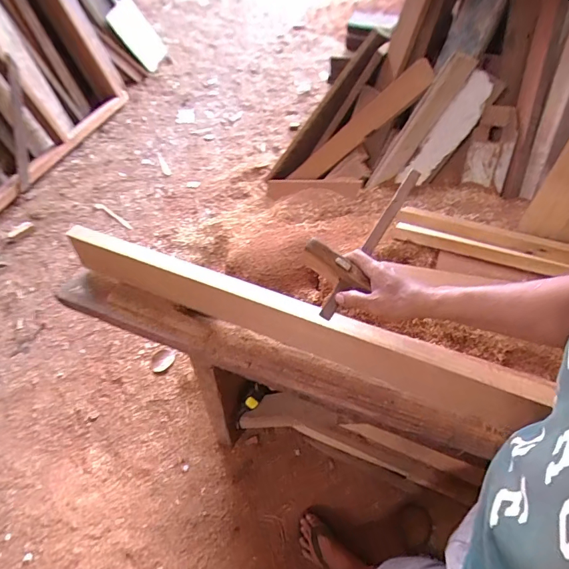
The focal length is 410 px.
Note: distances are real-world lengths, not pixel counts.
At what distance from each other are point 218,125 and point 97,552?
7.469ft

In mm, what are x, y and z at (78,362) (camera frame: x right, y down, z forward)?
(-796, 303, 1576)

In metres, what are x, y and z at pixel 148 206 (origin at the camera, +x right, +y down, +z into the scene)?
(-0.696, -0.399, 2.090)

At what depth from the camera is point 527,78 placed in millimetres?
1188

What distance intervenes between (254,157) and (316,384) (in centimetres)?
178.1

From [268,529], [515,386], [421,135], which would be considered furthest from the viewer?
[421,135]

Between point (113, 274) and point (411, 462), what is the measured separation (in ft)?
2.930

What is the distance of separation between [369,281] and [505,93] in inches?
40.72

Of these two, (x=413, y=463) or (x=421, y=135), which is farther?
(x=421, y=135)

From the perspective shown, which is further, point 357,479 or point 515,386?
point 357,479

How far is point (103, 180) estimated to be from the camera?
2.247 m

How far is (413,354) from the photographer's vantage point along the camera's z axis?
2.250ft

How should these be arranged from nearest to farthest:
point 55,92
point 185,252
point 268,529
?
point 268,529, point 185,252, point 55,92

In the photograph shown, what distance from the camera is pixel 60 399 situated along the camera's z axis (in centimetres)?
148.3

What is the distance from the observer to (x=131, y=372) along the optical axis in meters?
1.516

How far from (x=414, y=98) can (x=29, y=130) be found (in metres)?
2.095

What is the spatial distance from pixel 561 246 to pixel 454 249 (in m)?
0.261

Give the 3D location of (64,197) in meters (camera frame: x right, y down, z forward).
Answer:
(-1.171, -0.464, 2.171)

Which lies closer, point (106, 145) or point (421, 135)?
point (421, 135)

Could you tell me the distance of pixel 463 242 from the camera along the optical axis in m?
1.182

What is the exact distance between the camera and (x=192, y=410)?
4.506 ft

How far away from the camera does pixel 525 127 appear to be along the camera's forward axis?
1.242 m

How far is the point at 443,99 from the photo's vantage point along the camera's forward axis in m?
1.305
